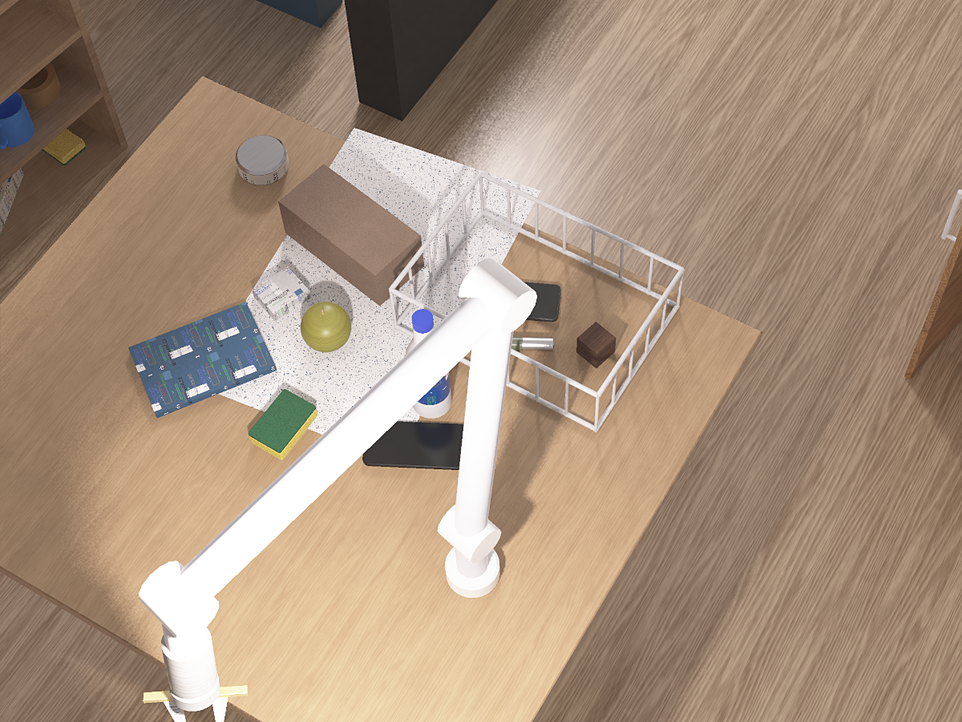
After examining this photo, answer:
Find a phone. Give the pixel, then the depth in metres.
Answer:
[418,446], 2.358 metres

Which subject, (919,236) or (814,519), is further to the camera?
(919,236)

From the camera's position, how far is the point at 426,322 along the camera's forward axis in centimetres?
220.6

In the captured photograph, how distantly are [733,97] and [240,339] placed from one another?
1.616 metres

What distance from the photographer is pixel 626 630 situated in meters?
2.969

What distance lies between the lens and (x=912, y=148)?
354.5 cm

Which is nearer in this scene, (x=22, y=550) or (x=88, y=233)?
(x=22, y=550)

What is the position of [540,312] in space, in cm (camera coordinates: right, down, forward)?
(9.3, -7.6, 247.5)

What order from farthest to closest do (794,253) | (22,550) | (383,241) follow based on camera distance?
(794,253) > (383,241) > (22,550)

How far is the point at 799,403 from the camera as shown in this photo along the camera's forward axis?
3.212 meters

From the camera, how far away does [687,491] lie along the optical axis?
3117 millimetres

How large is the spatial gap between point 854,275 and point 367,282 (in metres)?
1.325

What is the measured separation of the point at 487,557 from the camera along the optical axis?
7.211 ft

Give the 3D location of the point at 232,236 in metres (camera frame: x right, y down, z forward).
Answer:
(-0.405, -0.203, 2.582)

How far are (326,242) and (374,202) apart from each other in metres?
0.101

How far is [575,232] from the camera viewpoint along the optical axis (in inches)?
135.96

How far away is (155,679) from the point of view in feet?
9.672

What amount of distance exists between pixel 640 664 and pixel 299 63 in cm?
165.7
